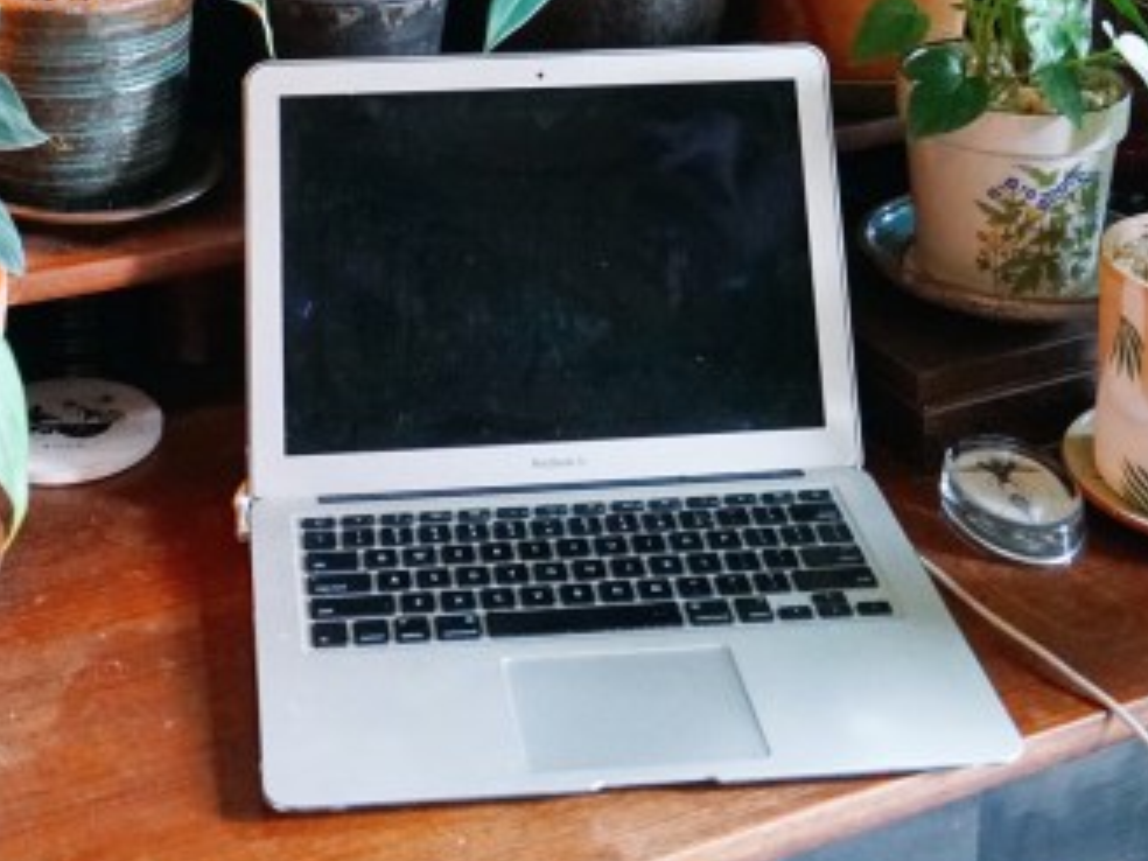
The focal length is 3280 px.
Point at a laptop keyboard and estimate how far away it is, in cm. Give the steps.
Position in the image: (582, 568)
Edge pixels: (302, 582), (862, 554)
Size in the image = sqrt((862 - 302)**2 + (582 - 554)**2) = 561 px
Physical size ~ 27.0 cm
Depth = focal length * physical size / size in the image = 3280 * 27.0 / 561 = 157.9 cm
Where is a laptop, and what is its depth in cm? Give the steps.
Position in the image: (568, 439)
Edge pixels: (407, 61), (715, 775)
Size in the image = sqrt((715 - 407)**2 + (775 - 61)**2) = 778 px
Physical size ~ 39.2 cm
Depth = focal length * physical size / size in the image = 3280 * 39.2 / 778 = 165.3 cm
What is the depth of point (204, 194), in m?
1.718
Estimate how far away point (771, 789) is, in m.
1.437
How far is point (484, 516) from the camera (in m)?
1.621
